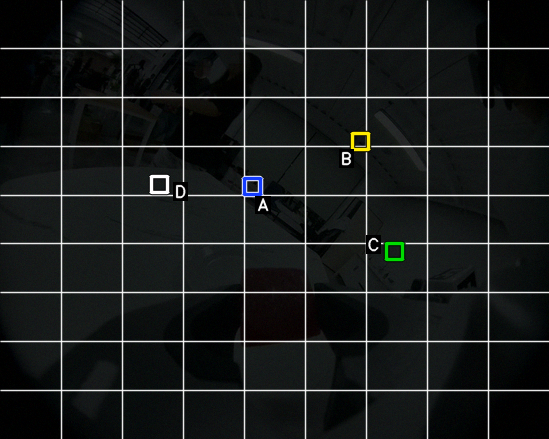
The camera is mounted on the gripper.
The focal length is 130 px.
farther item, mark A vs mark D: mark A
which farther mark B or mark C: mark B
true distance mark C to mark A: 3.72 m
